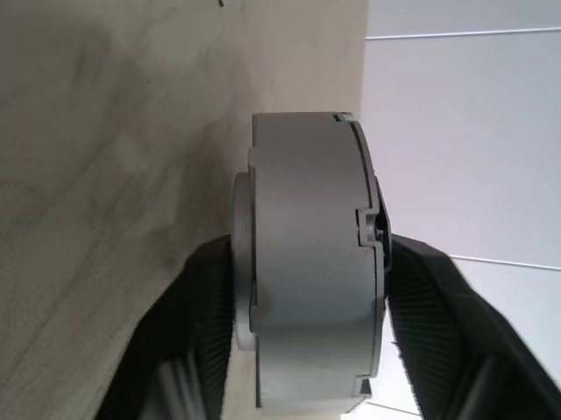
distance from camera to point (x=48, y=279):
3 inches
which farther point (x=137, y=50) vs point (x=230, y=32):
point (x=230, y=32)
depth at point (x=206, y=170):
6 inches
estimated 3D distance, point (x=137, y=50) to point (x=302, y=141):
2 inches
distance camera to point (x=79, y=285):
3 inches
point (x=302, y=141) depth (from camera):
4 inches
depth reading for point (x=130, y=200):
4 inches
